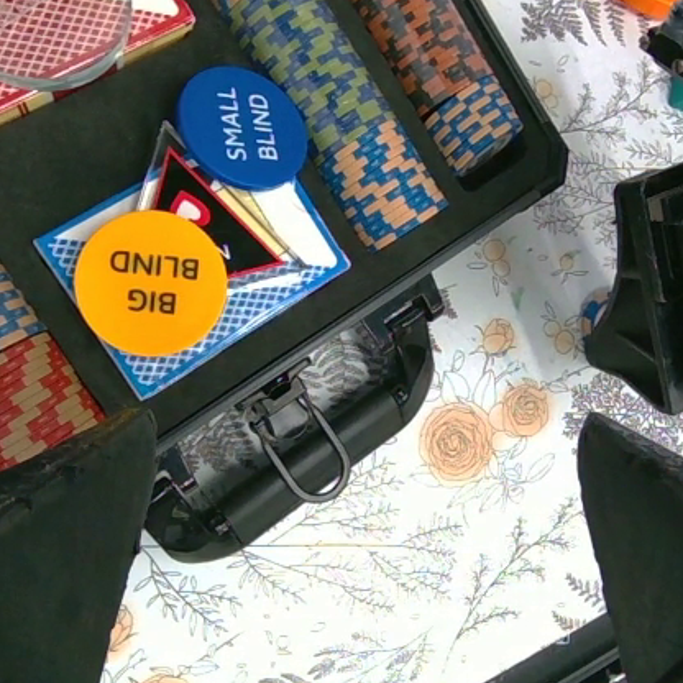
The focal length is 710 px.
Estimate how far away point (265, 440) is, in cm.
28.7
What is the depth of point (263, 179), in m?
0.251
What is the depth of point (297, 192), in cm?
26.3
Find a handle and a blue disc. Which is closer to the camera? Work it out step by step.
Handle: pixel (206, 536), depth ≈ 28.5 cm
Blue disc: pixel (238, 120), depth ≈ 25.2 cm
Compare the depths: 25.2 < 28.5
Closer to the camera: blue disc
